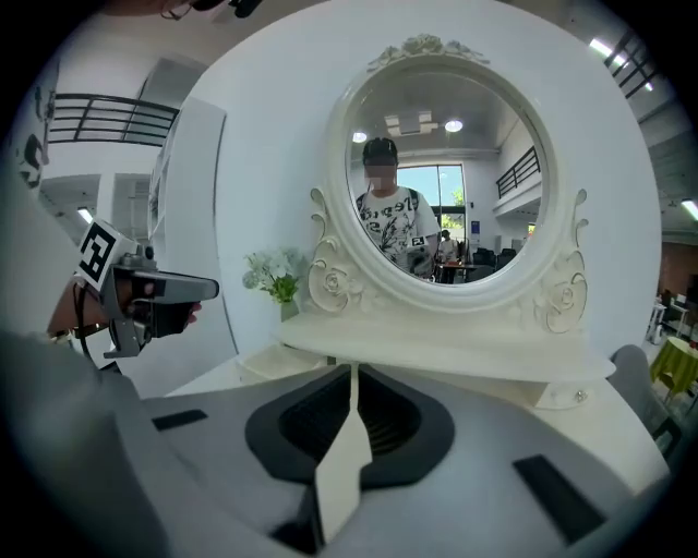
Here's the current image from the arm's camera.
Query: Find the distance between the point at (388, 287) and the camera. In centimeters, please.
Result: approximately 33.3 cm
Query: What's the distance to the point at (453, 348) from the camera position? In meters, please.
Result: approximately 0.262 m
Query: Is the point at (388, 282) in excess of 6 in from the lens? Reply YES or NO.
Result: YES
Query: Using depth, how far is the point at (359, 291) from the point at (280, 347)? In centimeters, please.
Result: approximately 22.3 cm
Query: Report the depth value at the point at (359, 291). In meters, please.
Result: approximately 0.373 m
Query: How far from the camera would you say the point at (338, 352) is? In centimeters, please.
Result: approximately 27.7 cm
